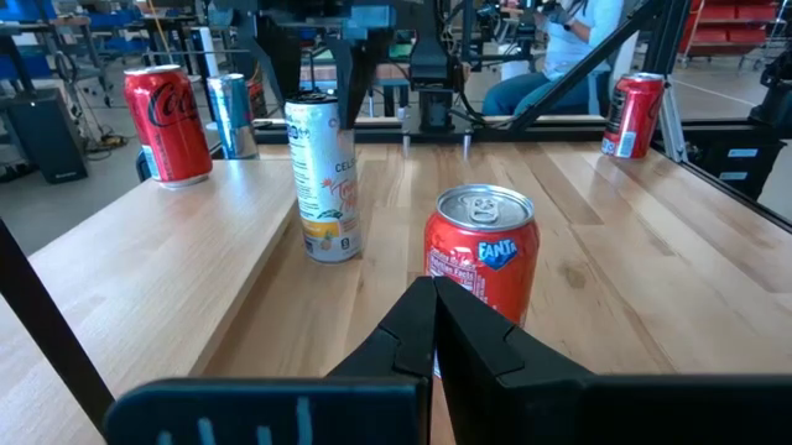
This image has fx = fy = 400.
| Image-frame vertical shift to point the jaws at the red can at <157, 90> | up |
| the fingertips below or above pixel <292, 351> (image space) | above |
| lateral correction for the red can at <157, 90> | left |
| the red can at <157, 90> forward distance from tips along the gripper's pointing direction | 333 millimeters |
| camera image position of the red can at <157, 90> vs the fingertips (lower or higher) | higher |
